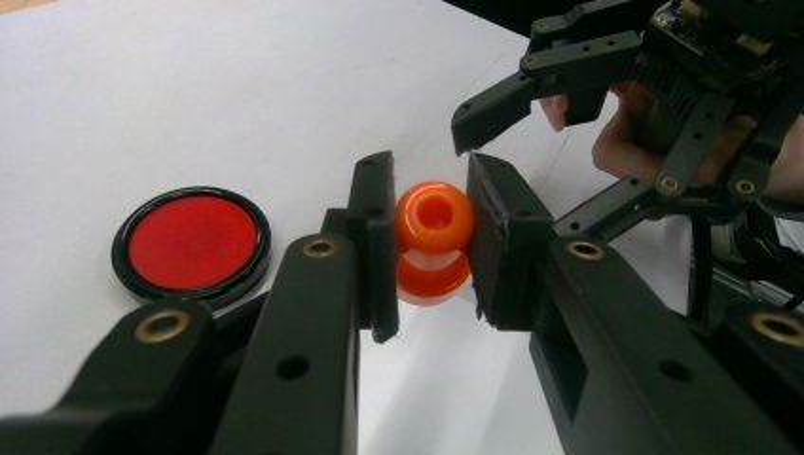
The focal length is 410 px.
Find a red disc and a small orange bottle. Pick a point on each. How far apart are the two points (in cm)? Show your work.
Red disc: at (194, 239), depth ≈ 19.5 cm
Small orange bottle: at (433, 207), depth ≈ 10.4 cm
Offset across the image ≈ 10.7 cm
Depth offset = 19.5 - 10.4 = 9.1 cm
Distance = √(offset across the image² + depth offset²) = √(10.7² + 9.1²) = 14.0 cm
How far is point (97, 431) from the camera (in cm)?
3.9
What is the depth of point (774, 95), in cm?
15.0
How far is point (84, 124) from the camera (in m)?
0.243
